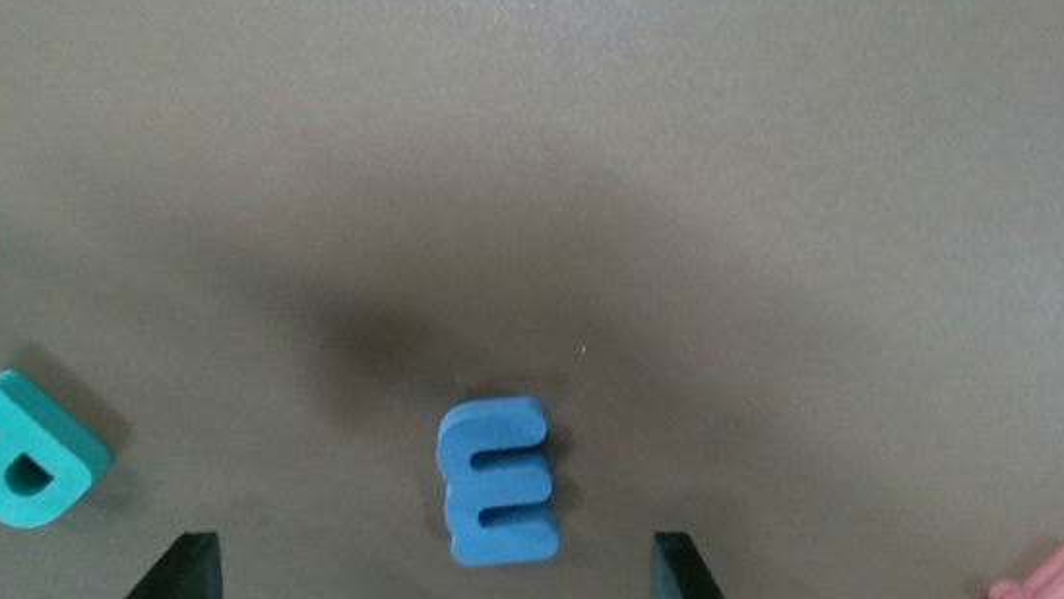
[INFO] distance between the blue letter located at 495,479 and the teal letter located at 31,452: 4.0 inches.
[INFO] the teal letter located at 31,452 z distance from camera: 6.4 inches.
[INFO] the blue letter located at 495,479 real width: 0.9 inches.
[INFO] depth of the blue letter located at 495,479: 6.5 inches.
